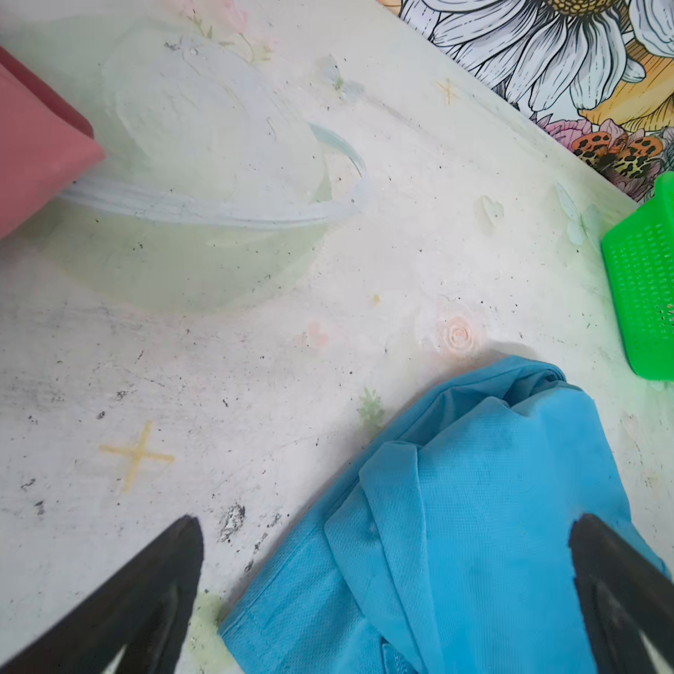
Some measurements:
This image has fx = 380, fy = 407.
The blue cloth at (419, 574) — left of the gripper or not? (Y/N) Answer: N.
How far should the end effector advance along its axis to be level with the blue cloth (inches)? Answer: 2.6 in.
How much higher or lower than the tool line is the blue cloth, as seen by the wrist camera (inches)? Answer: 4.7 in down.
